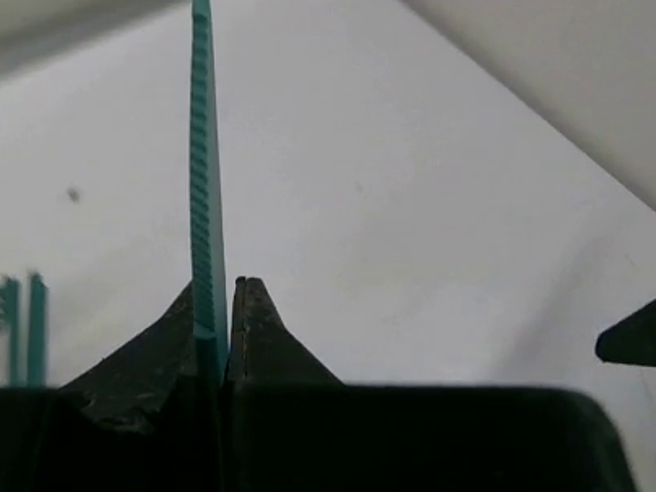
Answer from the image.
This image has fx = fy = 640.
Q1. How far do you reckon the surface at [630, 447] is from the surface at [138, 103] in cm?
A1. 55.7 cm

Q2. Looking at this photo, what's the depth of the surface at [595, 4] in cm?
A2. 71.3 cm

Q3. What distance separates the surface at [59, 179] from the camera in cm?
A3. 53.8 cm

Q4. how far is the surface at [595, 4] from the surface at [59, 179] in real life
Report lengths in cm.
A4. 59.0 cm

Q5. How far is the surface at [377, 138] away from the surface at [171, 145] in cm?
A5. 22.6 cm

